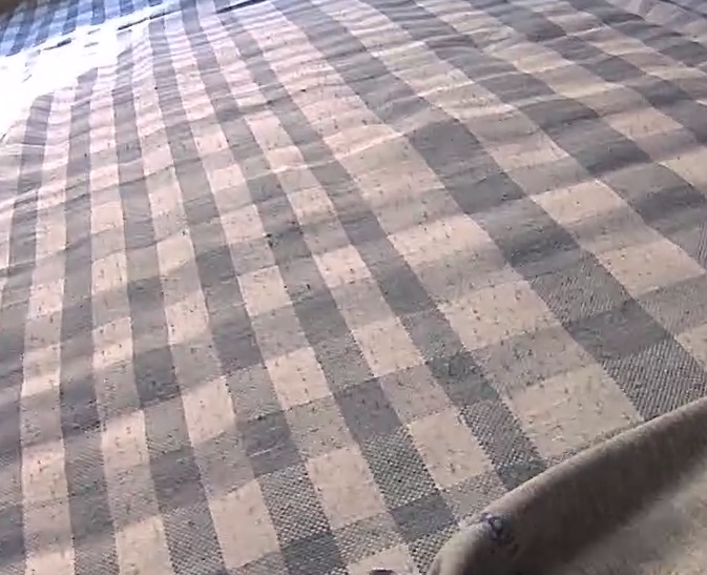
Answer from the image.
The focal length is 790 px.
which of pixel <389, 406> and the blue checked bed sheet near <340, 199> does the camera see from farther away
The blue checked bed sheet near <340, 199>.
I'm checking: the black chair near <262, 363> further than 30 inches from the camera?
I can't see the black chair here.
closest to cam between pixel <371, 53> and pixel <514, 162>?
Pixel <514, 162>.
